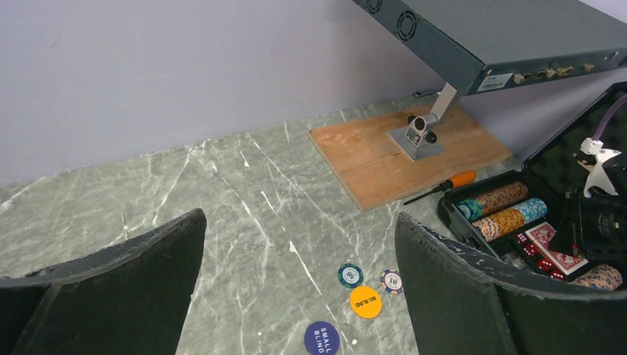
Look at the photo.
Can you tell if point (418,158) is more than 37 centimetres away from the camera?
yes
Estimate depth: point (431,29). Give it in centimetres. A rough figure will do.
39 centimetres
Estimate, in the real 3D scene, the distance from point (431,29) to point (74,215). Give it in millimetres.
571 millimetres
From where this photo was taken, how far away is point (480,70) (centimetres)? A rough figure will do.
34 centimetres
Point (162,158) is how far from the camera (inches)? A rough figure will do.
23 inches
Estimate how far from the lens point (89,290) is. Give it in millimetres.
71 millimetres
